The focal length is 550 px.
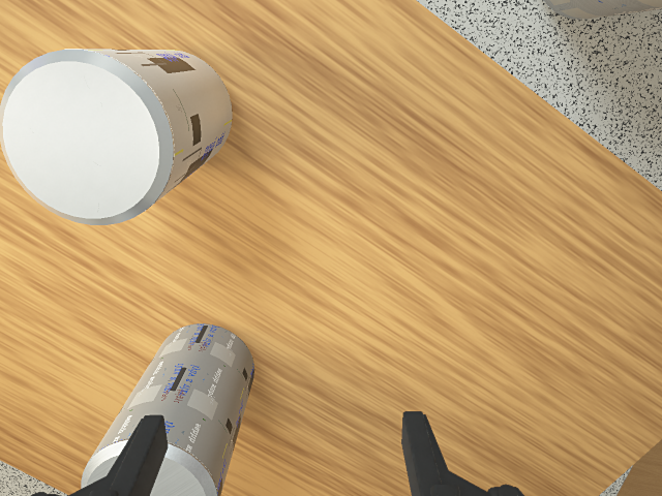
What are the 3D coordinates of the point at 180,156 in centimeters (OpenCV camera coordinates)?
(-6.0, -3.6, 21.8)

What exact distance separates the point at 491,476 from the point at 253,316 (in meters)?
0.212

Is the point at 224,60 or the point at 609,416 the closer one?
the point at 224,60

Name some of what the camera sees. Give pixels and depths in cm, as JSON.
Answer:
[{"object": "can", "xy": [111, 128], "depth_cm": 20.1}]

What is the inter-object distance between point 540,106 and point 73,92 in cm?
24.2

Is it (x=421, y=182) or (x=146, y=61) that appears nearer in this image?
(x=146, y=61)

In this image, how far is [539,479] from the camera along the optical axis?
1.316ft

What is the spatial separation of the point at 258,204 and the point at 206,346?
93mm

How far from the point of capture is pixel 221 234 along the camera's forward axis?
1.124 feet

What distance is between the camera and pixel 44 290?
359mm

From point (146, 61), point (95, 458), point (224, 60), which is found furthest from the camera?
point (224, 60)

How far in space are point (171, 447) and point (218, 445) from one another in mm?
31

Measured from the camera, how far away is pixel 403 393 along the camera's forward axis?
37.9cm

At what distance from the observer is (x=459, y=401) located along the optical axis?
1.246 feet

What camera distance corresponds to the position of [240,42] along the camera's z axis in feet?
0.998

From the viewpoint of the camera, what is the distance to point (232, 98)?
315mm

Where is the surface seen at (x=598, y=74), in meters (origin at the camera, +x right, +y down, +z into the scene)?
(0.149, -0.097, 0.306)

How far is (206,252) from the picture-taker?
34.7cm
